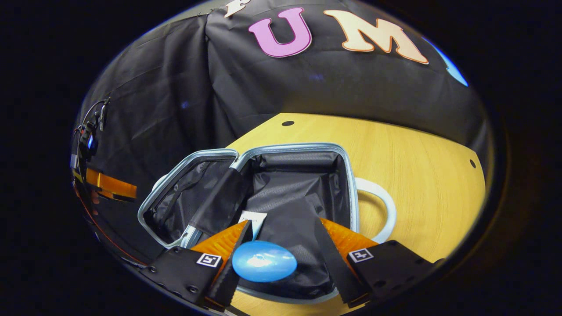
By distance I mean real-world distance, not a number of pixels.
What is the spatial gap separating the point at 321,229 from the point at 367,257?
6.5 cm

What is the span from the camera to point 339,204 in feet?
0.707

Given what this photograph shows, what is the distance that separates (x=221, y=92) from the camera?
0.827m

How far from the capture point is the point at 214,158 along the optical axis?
348 millimetres

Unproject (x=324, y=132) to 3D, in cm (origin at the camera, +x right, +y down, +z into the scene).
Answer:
(15.0, -12.2, 48.3)

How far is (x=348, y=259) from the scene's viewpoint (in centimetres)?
6.2

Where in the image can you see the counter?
(417, 175)

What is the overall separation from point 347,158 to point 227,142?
96.3 centimetres

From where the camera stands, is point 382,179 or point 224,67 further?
point 224,67

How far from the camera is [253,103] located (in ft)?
2.550

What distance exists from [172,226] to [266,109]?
30.01 inches

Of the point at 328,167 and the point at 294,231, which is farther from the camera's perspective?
the point at 328,167

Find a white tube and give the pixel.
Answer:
[253, 219]

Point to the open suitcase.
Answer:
[307, 151]

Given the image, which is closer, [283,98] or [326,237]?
[326,237]

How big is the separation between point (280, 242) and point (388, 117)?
24.19 inches

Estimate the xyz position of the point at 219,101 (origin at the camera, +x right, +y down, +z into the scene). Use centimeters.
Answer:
(-46.5, -51.3, 88.5)

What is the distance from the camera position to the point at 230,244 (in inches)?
3.48

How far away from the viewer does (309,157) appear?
29.3cm

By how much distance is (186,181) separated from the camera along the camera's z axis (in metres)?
0.310

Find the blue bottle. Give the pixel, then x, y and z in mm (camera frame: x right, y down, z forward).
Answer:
[264, 261], at (-10, 66, 64)
